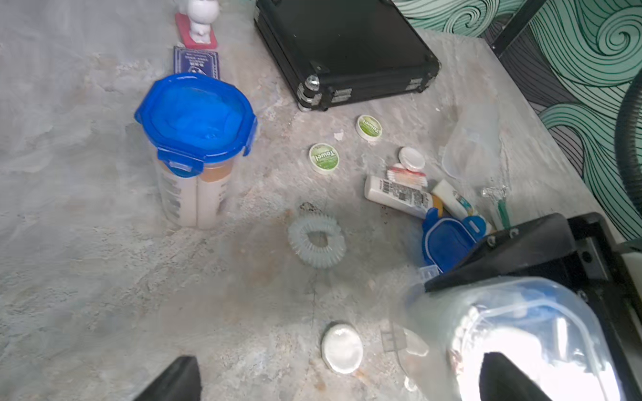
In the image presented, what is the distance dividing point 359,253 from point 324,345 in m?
0.11

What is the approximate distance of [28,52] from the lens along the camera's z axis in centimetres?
40.1

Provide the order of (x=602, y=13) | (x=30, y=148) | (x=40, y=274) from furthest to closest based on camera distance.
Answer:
(x=602, y=13), (x=30, y=148), (x=40, y=274)

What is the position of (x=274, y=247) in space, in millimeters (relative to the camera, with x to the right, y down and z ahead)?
(-53, 51, 384)

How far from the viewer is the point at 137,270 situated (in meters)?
0.33

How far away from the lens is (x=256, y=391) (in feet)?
1.05

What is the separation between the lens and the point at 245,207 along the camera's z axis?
0.39m

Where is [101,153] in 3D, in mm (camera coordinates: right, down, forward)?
(-245, -51, 374)

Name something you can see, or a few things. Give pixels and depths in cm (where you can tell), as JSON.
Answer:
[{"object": "white cap", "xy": [342, 346], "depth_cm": 35.4}, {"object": "white bottle", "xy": [398, 193], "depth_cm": 44.8}, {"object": "coiled ring", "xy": [315, 235]}, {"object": "small tube", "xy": [453, 200], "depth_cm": 47.7}, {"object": "blue lid", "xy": [447, 237], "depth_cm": 43.6}, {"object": "razor", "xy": [499, 201], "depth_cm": 53.5}]

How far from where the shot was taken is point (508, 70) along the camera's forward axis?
33.31 inches

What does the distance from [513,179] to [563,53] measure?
400mm

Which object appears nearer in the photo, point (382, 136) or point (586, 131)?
point (382, 136)

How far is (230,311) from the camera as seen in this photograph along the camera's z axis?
342 mm

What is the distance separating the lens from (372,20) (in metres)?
0.56

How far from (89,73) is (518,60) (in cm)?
94.4

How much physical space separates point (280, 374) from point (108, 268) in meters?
0.19

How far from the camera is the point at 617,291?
0.16 metres

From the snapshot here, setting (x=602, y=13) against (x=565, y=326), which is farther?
(x=602, y=13)
